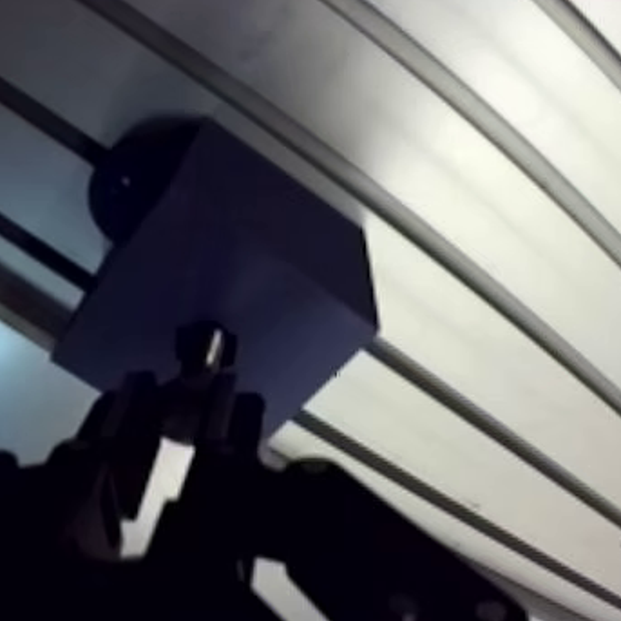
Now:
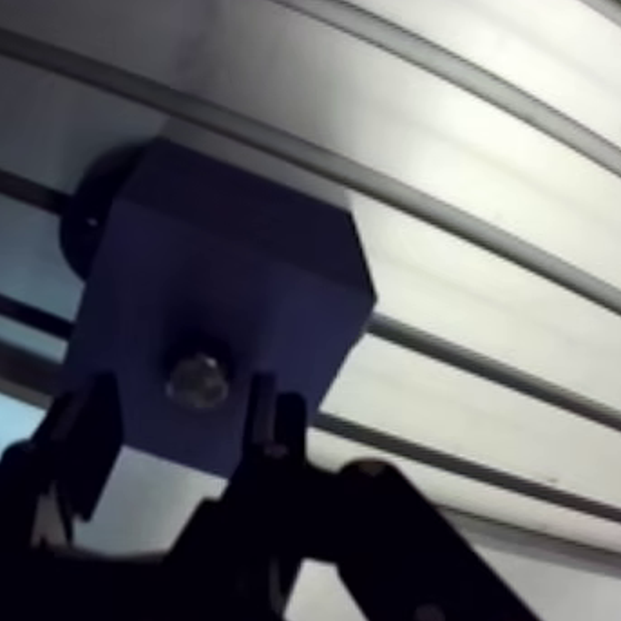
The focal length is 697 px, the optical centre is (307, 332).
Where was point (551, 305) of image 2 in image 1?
[517, 353]
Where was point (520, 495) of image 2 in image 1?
[443, 512]
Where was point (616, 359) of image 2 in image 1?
[561, 414]
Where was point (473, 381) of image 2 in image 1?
[429, 402]
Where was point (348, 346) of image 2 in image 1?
[339, 364]
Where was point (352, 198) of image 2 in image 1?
[364, 214]
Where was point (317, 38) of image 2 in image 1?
[377, 65]
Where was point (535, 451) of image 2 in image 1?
[466, 477]
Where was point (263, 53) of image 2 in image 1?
[323, 65]
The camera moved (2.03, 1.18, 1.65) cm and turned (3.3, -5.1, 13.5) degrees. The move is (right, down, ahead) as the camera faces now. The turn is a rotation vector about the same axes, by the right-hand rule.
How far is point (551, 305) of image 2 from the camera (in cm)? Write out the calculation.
Same point in image 1: (517, 353)
Lens distortion: too large to triangulate
Depth by eye ≈ 26.8 cm
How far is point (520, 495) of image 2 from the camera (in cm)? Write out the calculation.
Same point in image 1: (443, 512)
Lens distortion: too large to triangulate
Depth by eye ≈ 31.8 cm
